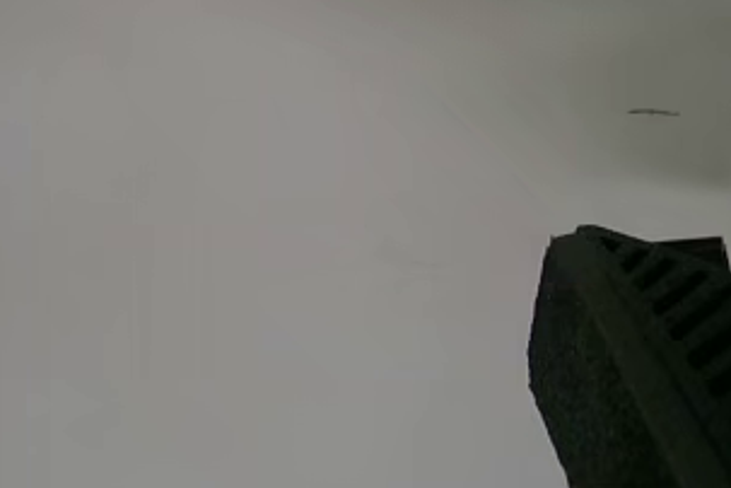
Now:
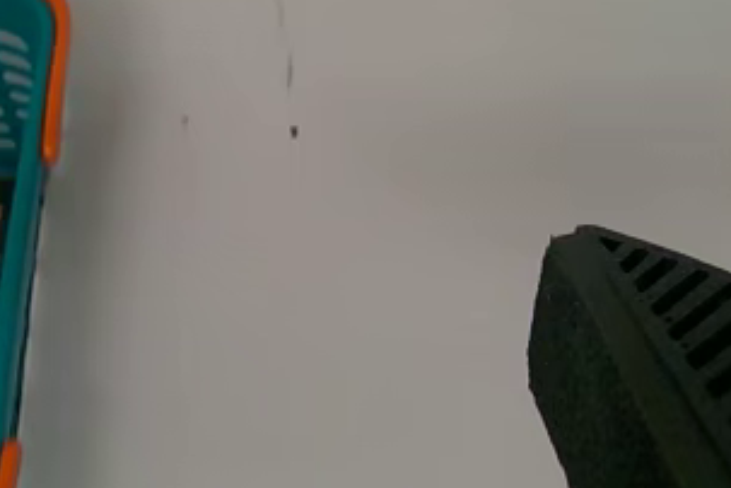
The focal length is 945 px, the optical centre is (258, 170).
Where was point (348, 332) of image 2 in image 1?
[162, 198]
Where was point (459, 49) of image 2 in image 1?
out of view
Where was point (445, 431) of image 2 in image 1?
[284, 300]
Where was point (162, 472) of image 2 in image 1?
out of view
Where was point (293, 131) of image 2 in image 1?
out of view
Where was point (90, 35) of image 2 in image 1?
out of view
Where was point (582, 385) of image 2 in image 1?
on the gripper
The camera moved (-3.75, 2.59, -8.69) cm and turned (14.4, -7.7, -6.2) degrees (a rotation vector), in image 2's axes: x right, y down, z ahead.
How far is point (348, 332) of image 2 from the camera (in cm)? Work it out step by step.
Same point in image 1: (162, 198)
Lens distortion: small
Without the rotation = (162, 198) rotated by (-14.4, 7.7, 6.2) degrees = (273, 438)
Shift in y = 438 - 332 = 106 px
Pixels from centre = 438 - 170 = 268 px
Depth = (focal length · move down - pixels from centre · move ahead) / shift = (945 · 2.59 - 268 · (-8.69)) / 106 = (2447.55 - (-2328.92)) / 106 = 4776.47 / 106 = 45.1 cm
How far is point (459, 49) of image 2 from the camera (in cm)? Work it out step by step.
Same point in image 1: out of view, so can't triangulate
Depth by eye ≈ 52.3 cm
